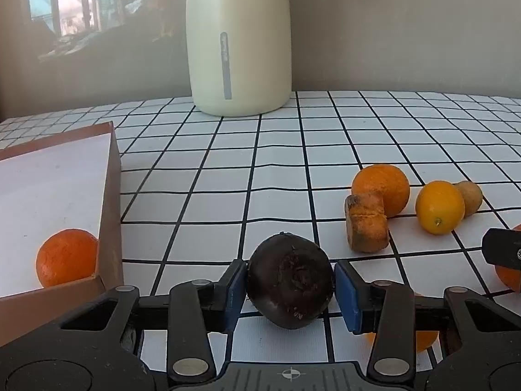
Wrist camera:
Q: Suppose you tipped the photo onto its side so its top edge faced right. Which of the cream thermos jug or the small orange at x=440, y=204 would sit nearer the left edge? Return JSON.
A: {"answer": "the small orange"}
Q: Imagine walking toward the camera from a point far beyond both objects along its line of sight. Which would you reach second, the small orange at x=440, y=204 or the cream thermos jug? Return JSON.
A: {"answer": "the small orange"}
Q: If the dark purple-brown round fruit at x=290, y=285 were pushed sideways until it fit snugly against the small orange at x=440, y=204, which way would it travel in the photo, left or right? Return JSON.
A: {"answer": "right"}
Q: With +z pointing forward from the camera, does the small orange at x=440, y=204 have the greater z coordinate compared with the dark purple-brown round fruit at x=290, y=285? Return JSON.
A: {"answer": "yes"}
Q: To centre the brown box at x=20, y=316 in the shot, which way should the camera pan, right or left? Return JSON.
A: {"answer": "left"}
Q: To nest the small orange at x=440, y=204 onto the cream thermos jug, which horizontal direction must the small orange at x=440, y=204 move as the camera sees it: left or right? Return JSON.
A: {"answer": "left"}
